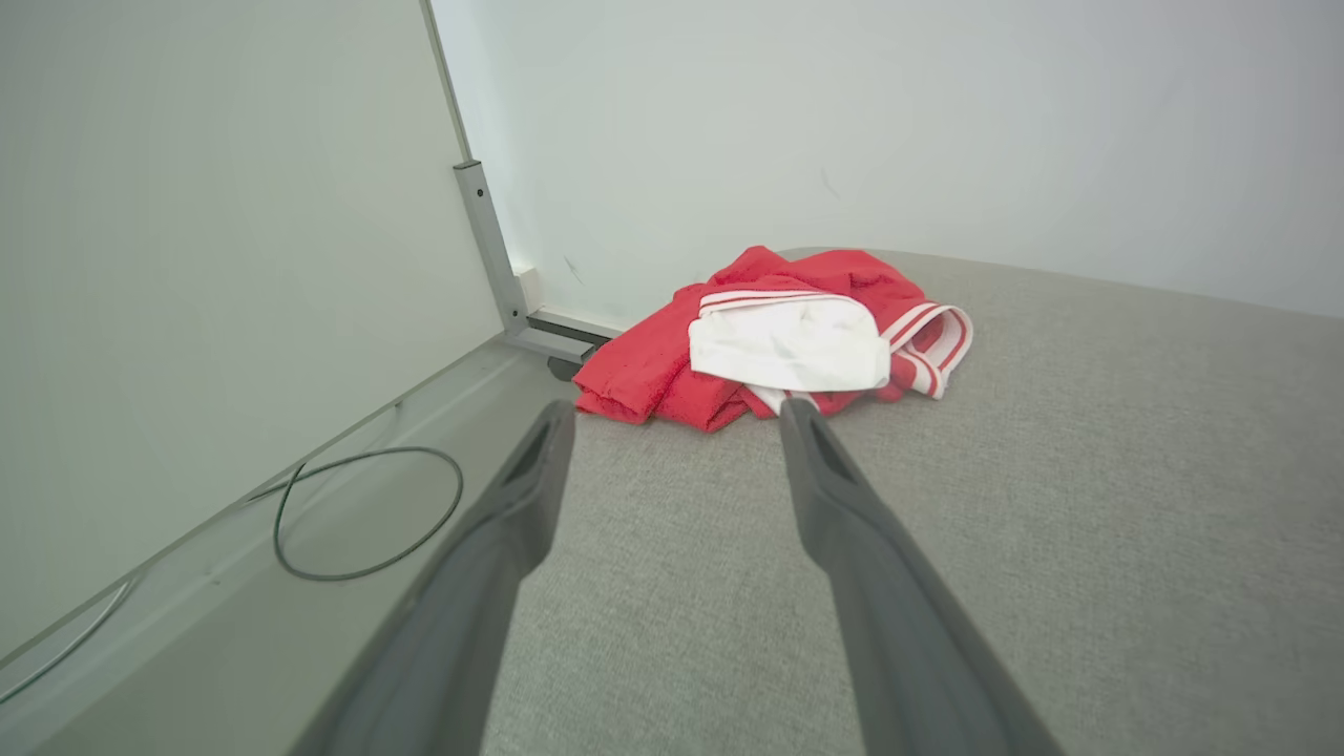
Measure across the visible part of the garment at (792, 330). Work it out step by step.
Actual size: about 23.0 cm
Opposite edges: (589, 359), (954, 307)
Size in the image = sqrt((954 - 589)^2 + (359 - 307)^2) = 369 px
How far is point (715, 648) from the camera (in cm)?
19.8
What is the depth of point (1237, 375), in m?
0.273
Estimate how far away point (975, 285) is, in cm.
39.5
